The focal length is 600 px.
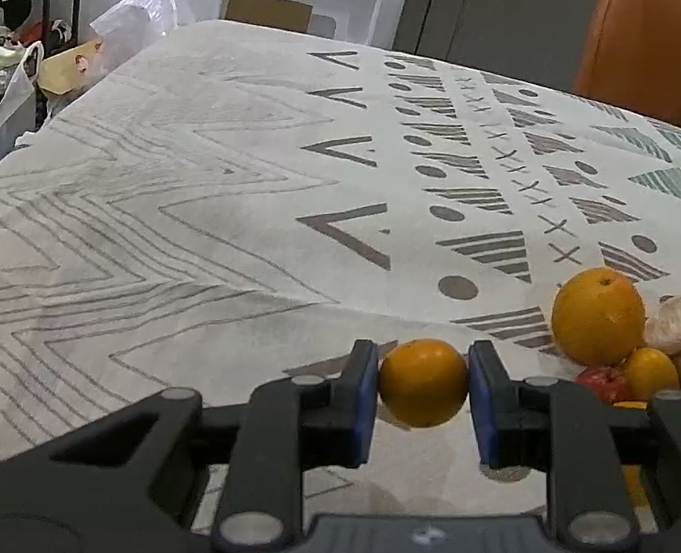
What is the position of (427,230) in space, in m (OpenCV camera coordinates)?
(0.041, -0.022, 0.282)

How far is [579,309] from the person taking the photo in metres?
0.23

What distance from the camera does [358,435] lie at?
103mm

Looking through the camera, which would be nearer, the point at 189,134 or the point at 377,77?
the point at 189,134

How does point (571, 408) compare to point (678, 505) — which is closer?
point (678, 505)

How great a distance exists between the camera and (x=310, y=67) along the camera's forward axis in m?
0.44

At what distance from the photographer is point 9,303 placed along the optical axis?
20.0 centimetres

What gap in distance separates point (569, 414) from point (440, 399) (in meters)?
0.05

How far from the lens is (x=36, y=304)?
203 mm

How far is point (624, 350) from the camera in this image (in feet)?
0.74

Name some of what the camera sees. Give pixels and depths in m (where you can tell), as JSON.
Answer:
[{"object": "small red fruit", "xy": [602, 383]}, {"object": "small tangerine", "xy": [422, 366], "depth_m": 0.135}, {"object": "patterned tablecloth", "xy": [210, 191], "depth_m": 0.279}, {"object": "small orange", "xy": [651, 371], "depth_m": 0.212}]

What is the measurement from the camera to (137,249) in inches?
9.41

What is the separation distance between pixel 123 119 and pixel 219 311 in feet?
0.53

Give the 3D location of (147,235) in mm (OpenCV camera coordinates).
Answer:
(-83, -16, 247)

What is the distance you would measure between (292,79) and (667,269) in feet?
0.93

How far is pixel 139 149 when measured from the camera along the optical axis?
299 millimetres

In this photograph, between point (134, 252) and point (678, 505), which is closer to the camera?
point (678, 505)

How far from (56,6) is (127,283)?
175.3 cm
